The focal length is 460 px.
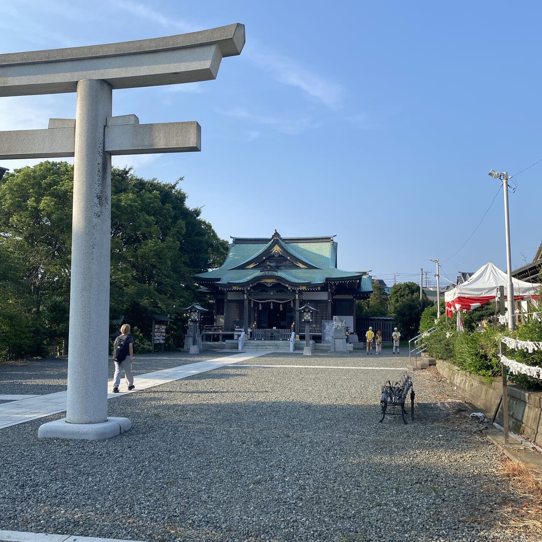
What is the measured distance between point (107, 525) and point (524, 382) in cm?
569

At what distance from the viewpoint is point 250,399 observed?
9414 millimetres

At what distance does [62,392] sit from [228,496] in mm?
7191

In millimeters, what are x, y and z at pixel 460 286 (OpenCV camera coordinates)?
(6153, 501, 14992)

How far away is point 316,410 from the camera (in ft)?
26.8

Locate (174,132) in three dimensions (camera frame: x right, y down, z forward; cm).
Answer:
(-131, -187, 627)

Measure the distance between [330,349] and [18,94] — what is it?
71.0 ft

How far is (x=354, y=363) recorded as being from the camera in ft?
61.9

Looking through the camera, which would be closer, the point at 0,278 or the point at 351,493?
the point at 351,493

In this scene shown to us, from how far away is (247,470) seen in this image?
15.8ft

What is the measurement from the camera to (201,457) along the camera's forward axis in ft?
17.3

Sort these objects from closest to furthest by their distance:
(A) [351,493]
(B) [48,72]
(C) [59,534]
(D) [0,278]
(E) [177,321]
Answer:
(C) [59,534] < (A) [351,493] < (B) [48,72] < (D) [0,278] < (E) [177,321]

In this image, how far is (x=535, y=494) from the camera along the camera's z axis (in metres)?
4.14

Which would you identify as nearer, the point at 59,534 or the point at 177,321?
the point at 59,534

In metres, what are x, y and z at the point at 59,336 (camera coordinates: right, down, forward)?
(-8.71, 2.69, 19.06)

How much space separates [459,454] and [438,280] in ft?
100

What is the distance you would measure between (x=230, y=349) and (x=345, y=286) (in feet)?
29.7

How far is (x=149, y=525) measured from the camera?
3.49 metres

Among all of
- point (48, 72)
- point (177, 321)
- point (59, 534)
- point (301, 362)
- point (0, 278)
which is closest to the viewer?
point (59, 534)

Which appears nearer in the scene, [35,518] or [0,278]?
[35,518]

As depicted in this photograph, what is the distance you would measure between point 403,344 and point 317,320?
35.9 feet

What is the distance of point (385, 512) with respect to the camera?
12.3ft

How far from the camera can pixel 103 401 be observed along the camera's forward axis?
6266 millimetres
